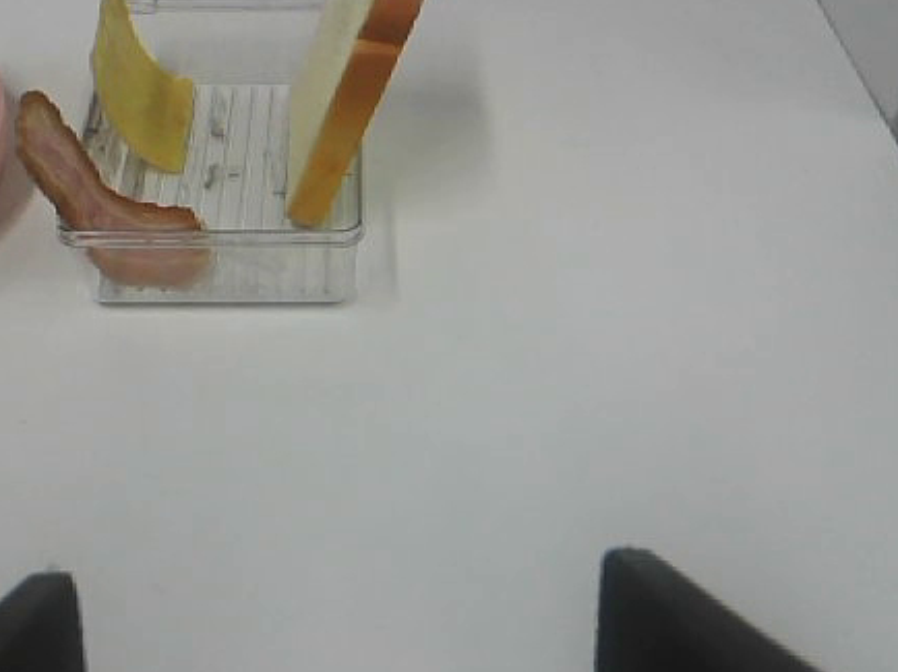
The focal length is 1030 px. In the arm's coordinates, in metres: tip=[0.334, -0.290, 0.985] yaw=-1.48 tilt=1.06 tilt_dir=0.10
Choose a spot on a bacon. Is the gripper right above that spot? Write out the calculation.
Bacon: at (50, 151)
Spot straight below the gripper: below the picture
Offset right in the picture ≈ -0.109 m
Offset up in the picture ≈ 0.292 m
Picture right, in the arm's axes = (cos(yaw), sin(yaw)) = (cos(-1.48), sin(-1.48)) = (0.091, -0.996)
Picture up, in the arm's axes = (-sin(yaw), cos(yaw)) = (0.996, 0.091)
Move = offset right * picture right + offset up * picture up = -0.109 * (0.091, -0.996) + 0.292 * (0.996, 0.091) = (0.281, 0.135) m
Goal = tip + move = (0.334, -0.290) + (0.281, 0.135) = (0.615, -0.155) m
Distance to move = sqrt(0.281^2 + 0.135^2) = 0.312 m
Lined up (within 0.02 m)? 0.312 >= 0.02, so no
